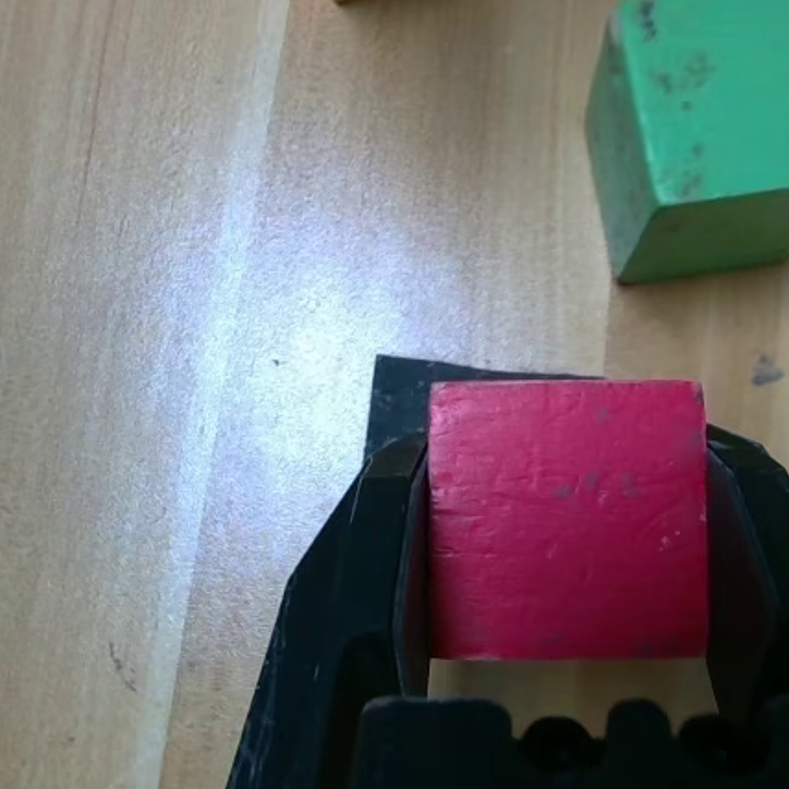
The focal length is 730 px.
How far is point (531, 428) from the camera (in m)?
0.107
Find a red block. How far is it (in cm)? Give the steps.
Position in the image: (566, 482)
Edge pixels: (566, 381), (569, 656)
Size in the image = sqrt((569 - 566)**2 + (656 - 381)**2) = 275 px
Real size ~ 3.9 cm
Depth = focal length * real size / size in the image = 730 * 3.9 / 275 = 10.4 cm
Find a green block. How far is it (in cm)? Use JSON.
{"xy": [730, 122], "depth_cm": 12.3}
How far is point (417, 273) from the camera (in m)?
0.159
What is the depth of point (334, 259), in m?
0.159
